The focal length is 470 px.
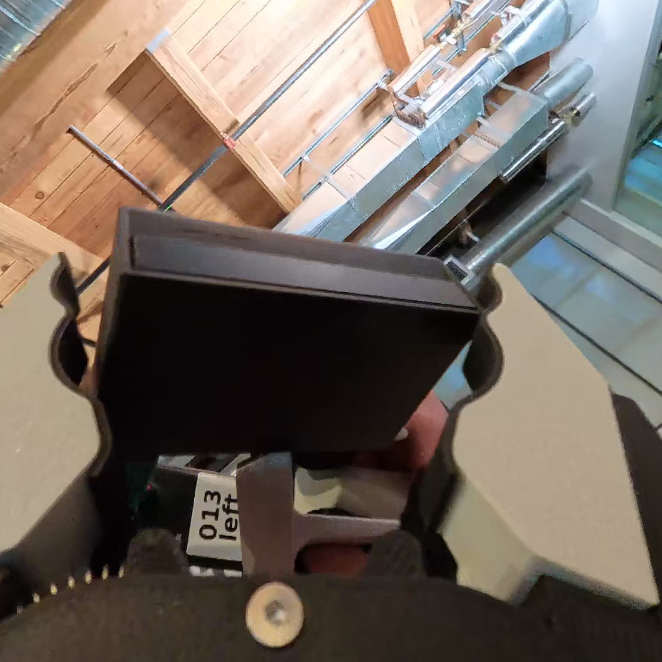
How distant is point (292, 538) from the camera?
0.14 m

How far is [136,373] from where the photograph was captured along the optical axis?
9.3cm

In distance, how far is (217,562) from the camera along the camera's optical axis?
23.9 cm

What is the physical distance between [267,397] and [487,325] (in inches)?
2.01

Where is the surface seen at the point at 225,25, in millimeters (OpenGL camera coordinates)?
(-598, 1697, -2410)

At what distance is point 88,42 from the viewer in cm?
160.0

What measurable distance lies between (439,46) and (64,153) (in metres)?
2.37

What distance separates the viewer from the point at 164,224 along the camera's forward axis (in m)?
0.09

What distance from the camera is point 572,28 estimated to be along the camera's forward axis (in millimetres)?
3233

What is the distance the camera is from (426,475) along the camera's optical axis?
86 millimetres

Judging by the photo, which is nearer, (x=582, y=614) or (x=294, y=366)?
(x=582, y=614)

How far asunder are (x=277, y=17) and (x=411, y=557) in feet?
10.26

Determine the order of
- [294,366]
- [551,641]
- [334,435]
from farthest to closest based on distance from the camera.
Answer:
[334,435]
[294,366]
[551,641]

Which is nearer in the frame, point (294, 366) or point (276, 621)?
point (276, 621)

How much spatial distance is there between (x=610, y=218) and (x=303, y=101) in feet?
11.42

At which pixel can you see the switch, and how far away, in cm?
[277,357], 10.1 cm

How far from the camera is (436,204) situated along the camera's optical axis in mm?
3718

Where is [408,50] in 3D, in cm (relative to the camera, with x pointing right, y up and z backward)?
(46.7, 179.4, -293.0)
